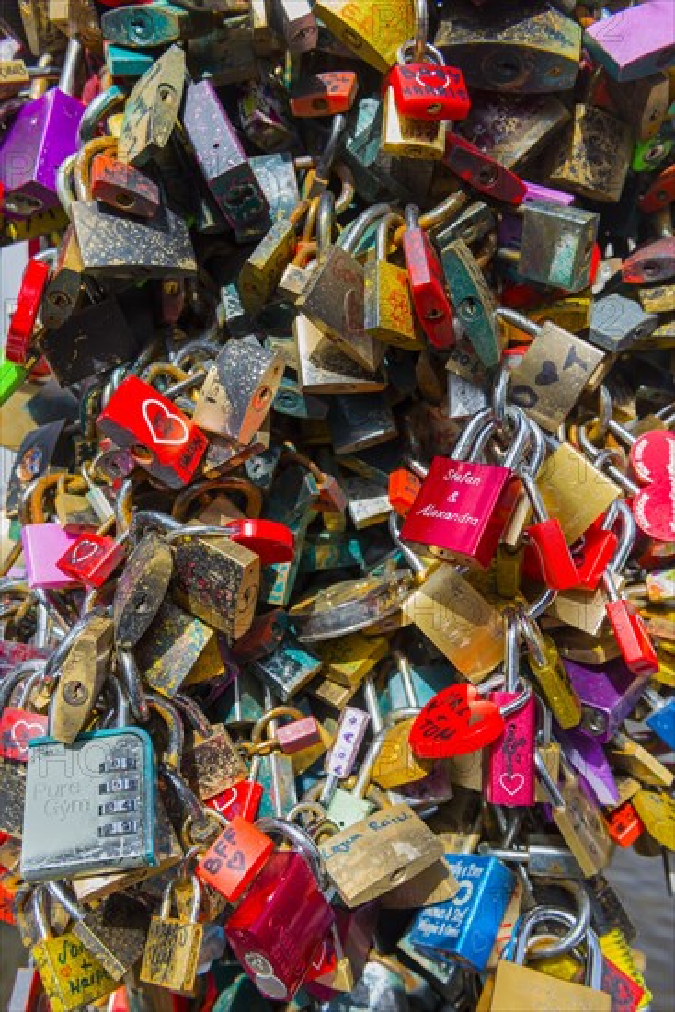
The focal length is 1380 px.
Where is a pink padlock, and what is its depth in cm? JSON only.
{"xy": [514, 733], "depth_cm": 53.6}
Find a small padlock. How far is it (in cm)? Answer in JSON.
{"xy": [173, 944], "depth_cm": 49.9}
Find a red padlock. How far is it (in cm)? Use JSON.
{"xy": [427, 282], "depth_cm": 52.5}
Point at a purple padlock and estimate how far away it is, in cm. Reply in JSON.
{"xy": [604, 696], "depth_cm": 56.4}
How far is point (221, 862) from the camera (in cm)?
49.6
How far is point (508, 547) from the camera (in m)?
0.54
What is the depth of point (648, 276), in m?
0.58
